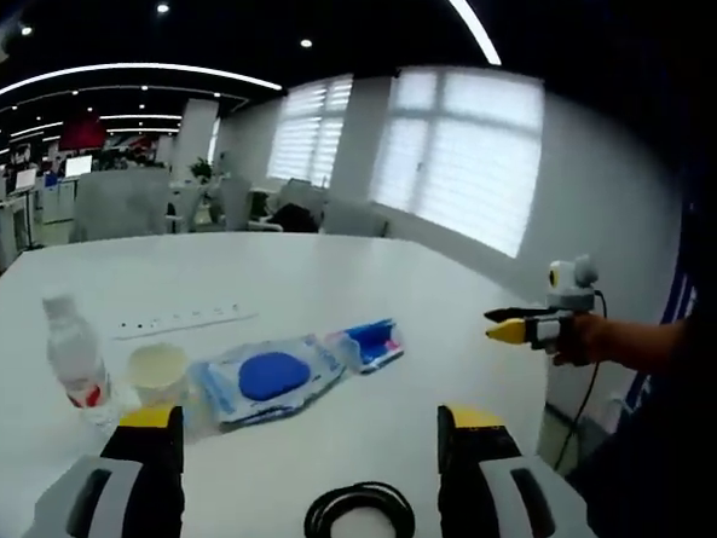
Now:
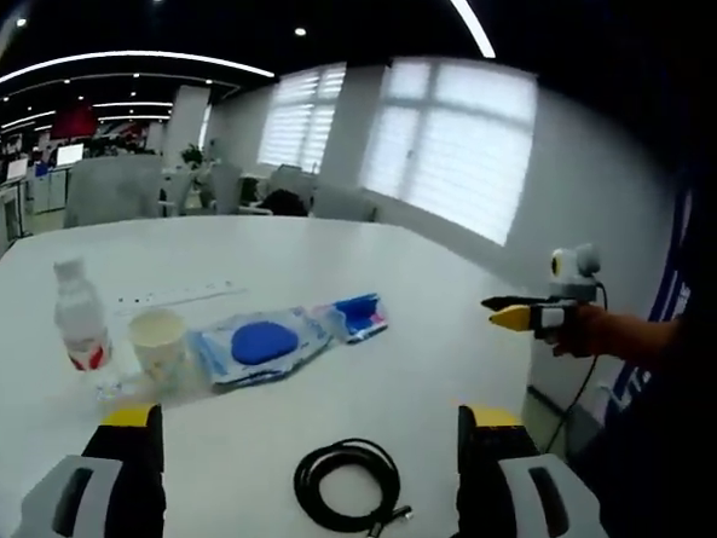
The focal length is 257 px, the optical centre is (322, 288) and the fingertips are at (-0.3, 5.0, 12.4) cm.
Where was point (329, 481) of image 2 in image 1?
[341, 525]
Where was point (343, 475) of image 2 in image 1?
[357, 518]
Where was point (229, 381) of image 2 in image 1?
[236, 419]
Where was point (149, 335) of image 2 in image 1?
[149, 375]
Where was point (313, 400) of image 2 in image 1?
[326, 439]
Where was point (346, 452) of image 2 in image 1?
[361, 494]
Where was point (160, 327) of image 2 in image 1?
[160, 364]
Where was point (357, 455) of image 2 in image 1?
[372, 497]
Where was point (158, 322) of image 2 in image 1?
[159, 358]
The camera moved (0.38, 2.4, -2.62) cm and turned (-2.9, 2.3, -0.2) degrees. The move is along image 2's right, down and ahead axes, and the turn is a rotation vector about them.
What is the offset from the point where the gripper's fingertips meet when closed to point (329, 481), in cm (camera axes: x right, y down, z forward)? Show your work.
Same point in image 1: (341, 525)
Lens distortion: too large to triangulate
Depth by eye ~ 21.2 cm
Right of the camera ~ 0.8 cm
Down from the camera ~ 20.2 cm
From the fingertips = (right, down, depth) - fingertips = (0.8, 20.2, 21.2) - (-0.3, 5.0, 12.4) = (1.1, 15.2, 8.8) cm
Would closing now pinch that exact spot? no
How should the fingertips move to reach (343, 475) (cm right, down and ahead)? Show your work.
Same point in image 1: (357, 518)
Lens distortion: too large to triangulate
Depth by eye ~ 22.1 cm
Right of the camera ~ 2.4 cm
Down from the camera ~ 20.1 cm
From the fingertips = (right, down, depth) - fingertips = (2.4, 20.1, 22.1) - (-0.3, 5.0, 12.4) = (2.7, 15.1, 9.7) cm
Would closing now pinch that exact spot? no
